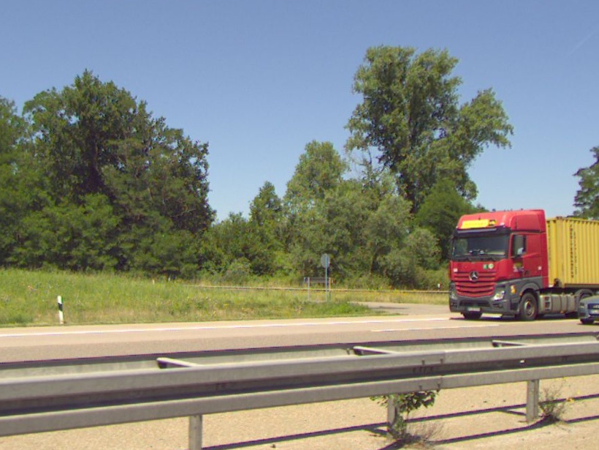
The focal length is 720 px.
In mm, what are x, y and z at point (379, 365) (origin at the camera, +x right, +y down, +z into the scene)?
(590, 1049, 5792)

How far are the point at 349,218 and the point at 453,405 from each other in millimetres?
69214

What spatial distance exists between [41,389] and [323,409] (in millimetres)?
3980

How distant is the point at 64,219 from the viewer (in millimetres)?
71763

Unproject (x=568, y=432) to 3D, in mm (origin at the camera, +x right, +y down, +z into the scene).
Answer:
(2273, 1742, 6797)

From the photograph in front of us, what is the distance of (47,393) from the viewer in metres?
3.95

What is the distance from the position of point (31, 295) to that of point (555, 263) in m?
20.6

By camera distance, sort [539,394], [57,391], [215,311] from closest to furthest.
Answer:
[57,391]
[539,394]
[215,311]

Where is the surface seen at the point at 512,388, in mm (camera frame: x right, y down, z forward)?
(2475, 1890, 9258)

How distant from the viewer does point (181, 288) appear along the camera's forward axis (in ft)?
113

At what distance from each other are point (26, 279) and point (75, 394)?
29.2 m

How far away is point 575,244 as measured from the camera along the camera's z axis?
101ft

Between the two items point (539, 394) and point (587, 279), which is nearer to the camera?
point (539, 394)

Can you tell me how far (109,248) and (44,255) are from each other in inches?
267

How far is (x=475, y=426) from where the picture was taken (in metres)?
6.78

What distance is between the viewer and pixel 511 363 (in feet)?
22.6

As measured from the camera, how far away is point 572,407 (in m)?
7.96

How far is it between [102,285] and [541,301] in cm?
1856

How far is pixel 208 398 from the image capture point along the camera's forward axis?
183 inches

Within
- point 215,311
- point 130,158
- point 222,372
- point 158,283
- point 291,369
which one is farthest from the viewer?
point 130,158

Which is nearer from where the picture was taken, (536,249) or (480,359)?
(480,359)

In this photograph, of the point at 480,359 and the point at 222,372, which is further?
the point at 480,359

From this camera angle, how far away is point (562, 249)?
2990 cm
